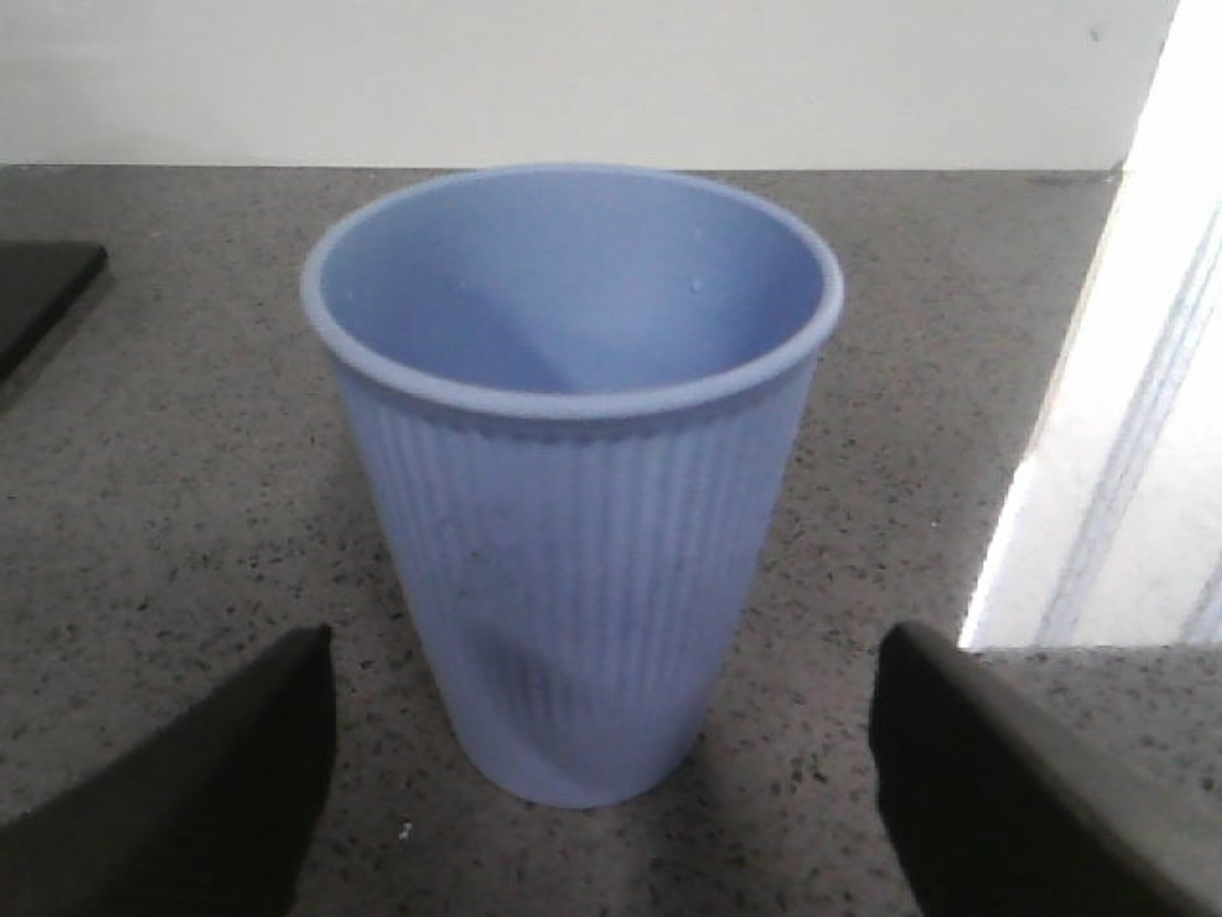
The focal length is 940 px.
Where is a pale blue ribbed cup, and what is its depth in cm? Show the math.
Pixel: (575, 348)
Opposite edges: (529, 167), (711, 689)
Apparent size = sqrt((711 - 529)**2 + (689 - 167)**2) = 553 px
Physical size ~ 10.4 cm
Distance from the camera = focal length * physical size / apparent size = 940 * 10.4 / 553 = 17.7 cm
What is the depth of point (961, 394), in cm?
31.5
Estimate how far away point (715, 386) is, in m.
0.12
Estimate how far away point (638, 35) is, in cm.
43.0
